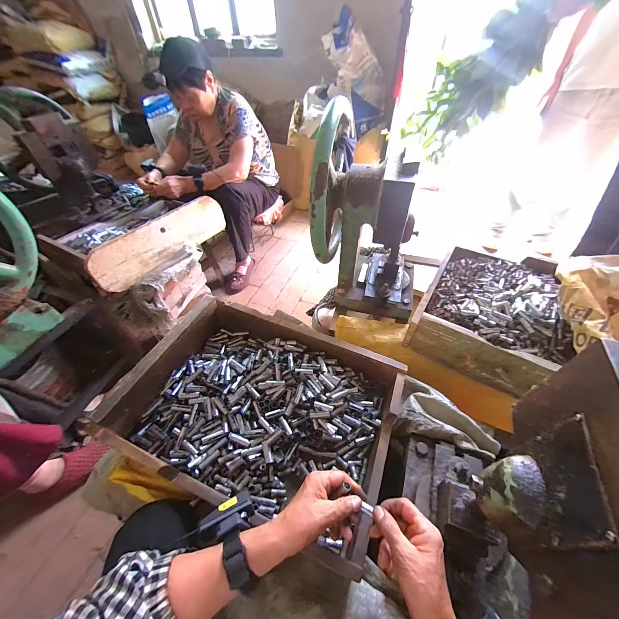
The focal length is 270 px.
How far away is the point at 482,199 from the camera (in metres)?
1.697

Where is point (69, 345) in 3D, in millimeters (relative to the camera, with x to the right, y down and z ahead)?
(-758, 115, 845)

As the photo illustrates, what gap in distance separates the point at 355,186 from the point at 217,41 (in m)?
2.330

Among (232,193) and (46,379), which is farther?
(232,193)

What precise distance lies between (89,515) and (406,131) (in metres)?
1.800

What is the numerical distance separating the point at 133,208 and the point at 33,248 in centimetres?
69.6

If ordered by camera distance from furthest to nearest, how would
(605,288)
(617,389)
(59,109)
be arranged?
1. (59,109)
2. (605,288)
3. (617,389)

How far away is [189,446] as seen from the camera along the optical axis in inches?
18.20

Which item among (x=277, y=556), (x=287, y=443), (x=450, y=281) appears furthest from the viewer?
(x=450, y=281)

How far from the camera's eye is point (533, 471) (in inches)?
10.10

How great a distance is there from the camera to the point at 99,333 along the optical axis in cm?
90.4

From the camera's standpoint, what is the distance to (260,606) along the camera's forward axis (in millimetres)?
363

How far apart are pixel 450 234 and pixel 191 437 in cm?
200.5

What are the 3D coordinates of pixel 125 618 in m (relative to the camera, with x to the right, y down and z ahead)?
(-0.186, 0.313, 0.271)

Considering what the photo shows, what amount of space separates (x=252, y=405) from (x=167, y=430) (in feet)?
0.507

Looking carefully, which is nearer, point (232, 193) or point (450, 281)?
point (450, 281)

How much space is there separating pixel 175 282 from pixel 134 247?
158mm

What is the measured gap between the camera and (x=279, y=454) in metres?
0.473

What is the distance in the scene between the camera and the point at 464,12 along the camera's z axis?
114.2 centimetres

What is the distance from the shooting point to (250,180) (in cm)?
127.5

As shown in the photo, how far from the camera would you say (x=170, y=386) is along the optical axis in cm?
53.9

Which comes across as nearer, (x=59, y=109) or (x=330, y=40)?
(x=59, y=109)

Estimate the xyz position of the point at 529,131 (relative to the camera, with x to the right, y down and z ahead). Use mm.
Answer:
(1112, -896, 1349)
